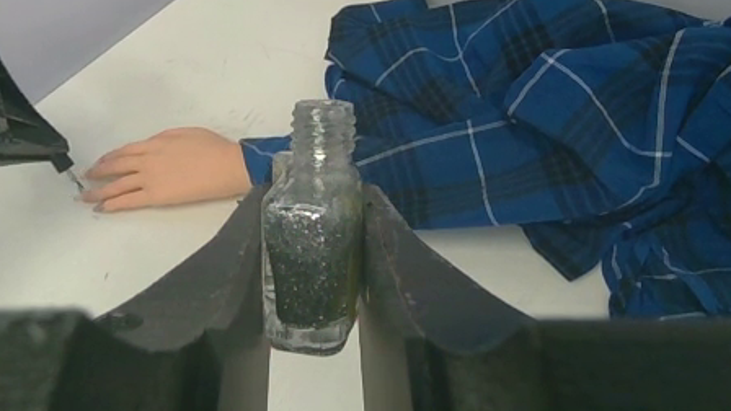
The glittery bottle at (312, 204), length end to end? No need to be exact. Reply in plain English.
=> 2 inches.
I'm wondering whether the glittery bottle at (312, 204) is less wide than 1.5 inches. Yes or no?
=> yes
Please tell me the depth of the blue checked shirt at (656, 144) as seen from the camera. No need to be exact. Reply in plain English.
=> 16 inches or so.
